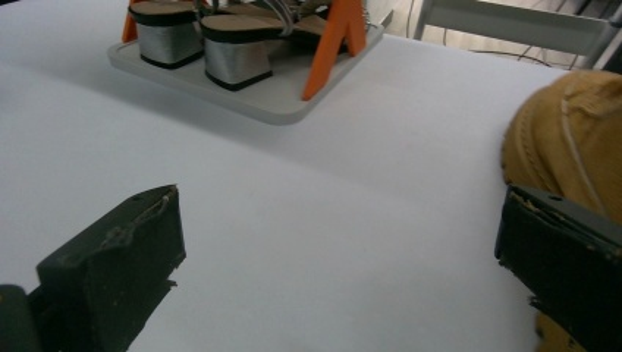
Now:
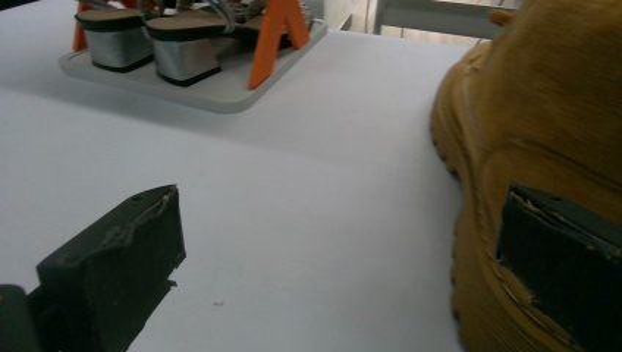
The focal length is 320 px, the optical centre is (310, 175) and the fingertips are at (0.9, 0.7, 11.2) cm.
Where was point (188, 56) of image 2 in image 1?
[241, 59]
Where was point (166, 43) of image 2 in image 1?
[220, 44]
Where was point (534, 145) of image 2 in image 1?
out of view
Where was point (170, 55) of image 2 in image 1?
[223, 56]
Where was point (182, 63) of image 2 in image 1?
[235, 66]
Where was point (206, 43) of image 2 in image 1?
[261, 46]
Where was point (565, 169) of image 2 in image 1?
out of view
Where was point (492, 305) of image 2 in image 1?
out of view
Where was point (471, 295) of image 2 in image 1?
out of view
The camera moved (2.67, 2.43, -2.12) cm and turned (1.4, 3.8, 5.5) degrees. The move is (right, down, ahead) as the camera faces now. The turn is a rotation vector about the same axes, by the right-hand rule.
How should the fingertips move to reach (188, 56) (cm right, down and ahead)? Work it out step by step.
In image 1: (241, 59)
Lens distortion: small
Corrected for the turn = (241, 59) rotated by (-1.4, -3.8, -5.5) degrees = (209, 74)
Disparity in x = 209 − 188 = 21 px
Pixels from centre = 209 − 310 = -101 px
Depth = (focal length × move right − pixels from centre × move ahead) ÷ disparity = (320 × 2.67 − (-101) × (-2.12)) ÷ 21 = (854.4 − 214.12) ÷ 21 = 640.28 ÷ 21 = 30.5 cm
Right of the camera = (x − centre x) × depth ÷ focal length = (188 − 310) × 30.5 ÷ 320 = -11.6 cm
Down from the camera = (y − centre y) × depth ÷ focal length = (56 − 175) × 30.5 ÷ 320 = -11.3 cm
Offset = (right, down, depth) − fingertips = (-11.6, -11.3, 30.5) − (0.9, 0.7, 11.2) = (-12.5, -12.0, 19.3) cm
Between the fingers? no
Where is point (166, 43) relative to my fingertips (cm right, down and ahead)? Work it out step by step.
In image 1: (220, 44)
Lens distortion: small
Corrected for the turn = (220, 44) rotated by (-1.4, -3.8, -5.5) degrees = (186, 61)
Disparity in x = 186 − 166 = 20 px
Pixels from centre = 186 − 310 = -124 px
Depth = (focal length × move right − pixels from centre × move ahead) ÷ disparity = (320 × 2.67 − (-124) × (-2.12)) ÷ 20 = (854.4 − 262.88) ÷ 20 = 591.52 ÷ 20 = 29.6 cm
Right of the camera ≈ -13.4 cm
Down from the camera ≈ -12.4 cm
Offset = (right, down, depth) − fingertips = (-13.4, -12.4, 29.6) − (0.9, 0.7, 11.2) = (-14.3, -13.1, 18.4) cm
Between the fingers? no
